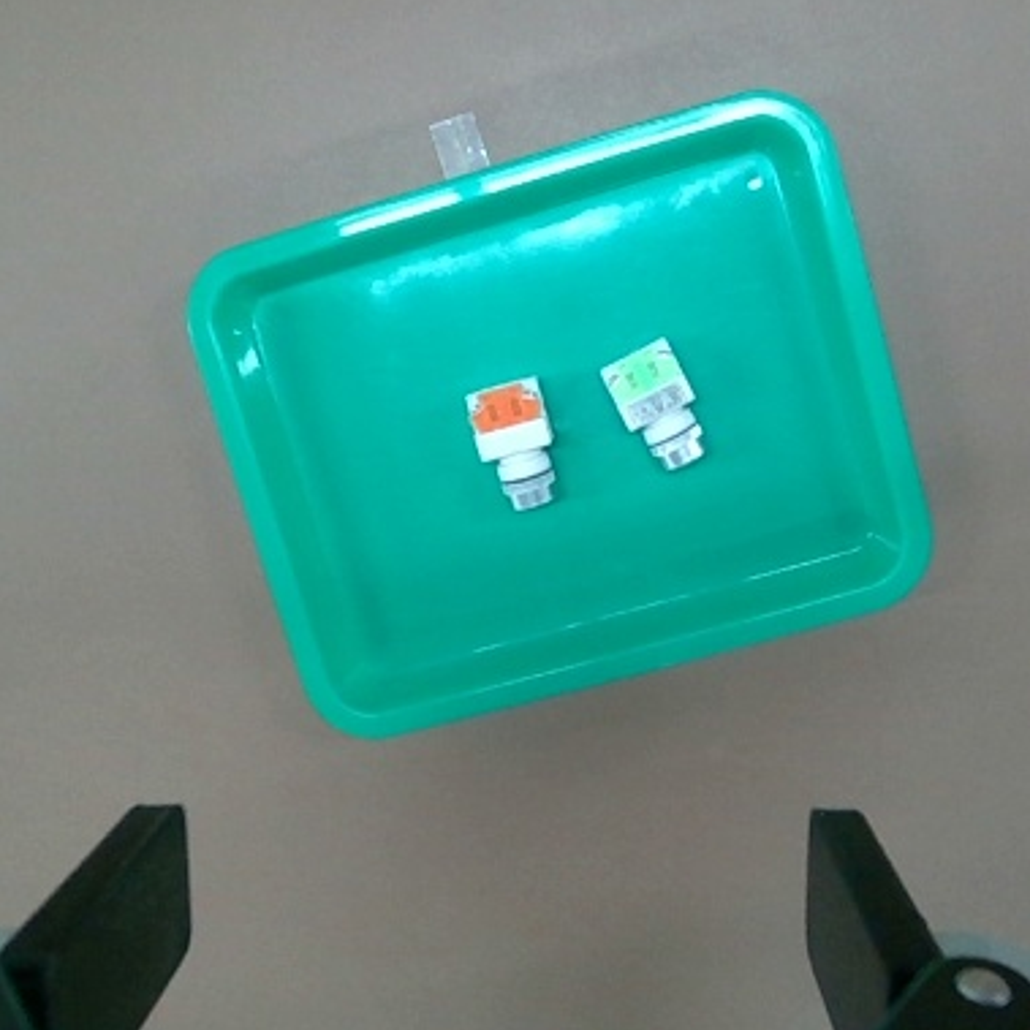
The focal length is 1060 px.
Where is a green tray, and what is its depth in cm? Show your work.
Position in the image: (436, 601)
Endpoints: (249, 516), (877, 331)
Size in the image = √((877 - 249)² + (516 - 331)²) = 655 px
Physical size ≈ 32.7 cm
Depth = focal length · physical size / size in the image = 1060 · 32.7 / 655 = 52.9 cm
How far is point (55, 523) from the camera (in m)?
0.57
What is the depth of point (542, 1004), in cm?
59.4
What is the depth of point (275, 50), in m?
0.54
